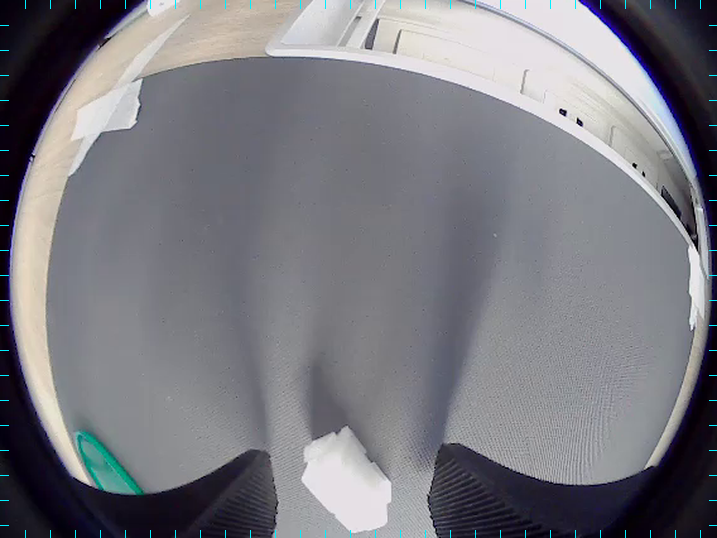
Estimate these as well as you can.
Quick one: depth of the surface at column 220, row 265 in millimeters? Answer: 93 millimetres
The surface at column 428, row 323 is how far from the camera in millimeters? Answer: 90 millimetres
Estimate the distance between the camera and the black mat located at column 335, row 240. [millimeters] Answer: 93 millimetres
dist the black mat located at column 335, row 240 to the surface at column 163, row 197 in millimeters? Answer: 61 millimetres
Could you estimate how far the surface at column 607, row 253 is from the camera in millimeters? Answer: 89 millimetres
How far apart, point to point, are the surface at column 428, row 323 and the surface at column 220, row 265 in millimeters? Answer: 58 millimetres
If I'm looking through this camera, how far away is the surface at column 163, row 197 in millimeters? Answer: 97 millimetres
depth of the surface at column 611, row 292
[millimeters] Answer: 87 millimetres
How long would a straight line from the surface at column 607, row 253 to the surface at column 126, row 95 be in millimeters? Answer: 221 millimetres
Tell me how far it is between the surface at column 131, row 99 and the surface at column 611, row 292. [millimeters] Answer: 216 millimetres
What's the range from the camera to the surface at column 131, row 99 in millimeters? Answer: 104 millimetres
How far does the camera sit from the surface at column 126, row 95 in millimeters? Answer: 105 millimetres
